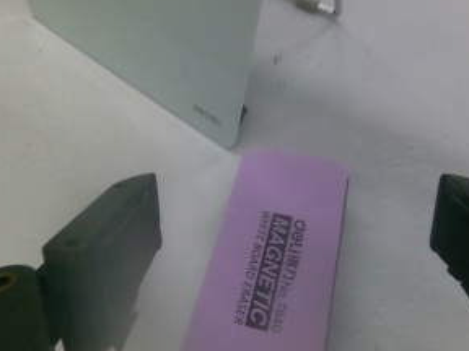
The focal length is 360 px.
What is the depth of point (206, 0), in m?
0.164
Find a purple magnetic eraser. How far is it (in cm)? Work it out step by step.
Position in the image: (262, 311)
Edges: (212, 254), (334, 273)
Size in the image = √((334 − 212)² + (273 − 254)²) = 123 px
True size ≈ 4.9 cm
Distance from the camera = focal length × true size ÷ size in the image = 360 × 4.9 ÷ 123 = 14.3 cm
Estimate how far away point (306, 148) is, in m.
0.203
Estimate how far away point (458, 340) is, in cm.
15.0
